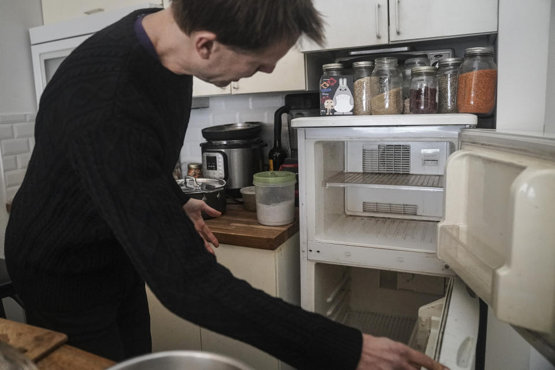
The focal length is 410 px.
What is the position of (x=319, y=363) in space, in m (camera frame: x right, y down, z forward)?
(0.06, 0.27, 0.63)

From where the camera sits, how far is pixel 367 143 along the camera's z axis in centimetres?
175

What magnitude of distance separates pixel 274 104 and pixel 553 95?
1.28m

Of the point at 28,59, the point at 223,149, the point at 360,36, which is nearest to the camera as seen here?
the point at 360,36

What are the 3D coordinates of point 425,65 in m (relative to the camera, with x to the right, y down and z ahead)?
(0.56, -0.45, 1.58)

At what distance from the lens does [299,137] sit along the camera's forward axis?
151cm

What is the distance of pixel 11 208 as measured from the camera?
3.13 ft

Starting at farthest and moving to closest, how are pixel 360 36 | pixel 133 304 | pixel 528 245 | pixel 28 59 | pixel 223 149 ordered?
pixel 28 59
pixel 223 149
pixel 360 36
pixel 133 304
pixel 528 245

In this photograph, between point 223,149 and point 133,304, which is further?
point 223,149

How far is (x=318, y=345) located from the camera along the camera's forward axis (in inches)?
24.5

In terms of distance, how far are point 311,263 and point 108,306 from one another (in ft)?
2.65

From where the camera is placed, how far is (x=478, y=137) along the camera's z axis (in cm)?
100

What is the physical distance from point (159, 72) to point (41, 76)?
2032mm

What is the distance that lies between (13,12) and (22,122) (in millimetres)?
606

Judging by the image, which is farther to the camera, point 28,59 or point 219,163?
point 28,59

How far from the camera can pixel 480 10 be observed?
1.40 metres

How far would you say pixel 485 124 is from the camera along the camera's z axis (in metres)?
1.68

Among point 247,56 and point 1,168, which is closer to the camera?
point 247,56

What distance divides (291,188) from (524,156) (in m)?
1.08

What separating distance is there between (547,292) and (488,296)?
0.11 meters

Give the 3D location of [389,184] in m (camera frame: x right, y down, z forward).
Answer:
(0.40, 0.00, 1.49)

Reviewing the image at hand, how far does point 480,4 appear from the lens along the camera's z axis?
54.9 inches

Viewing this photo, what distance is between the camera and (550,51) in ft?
4.23
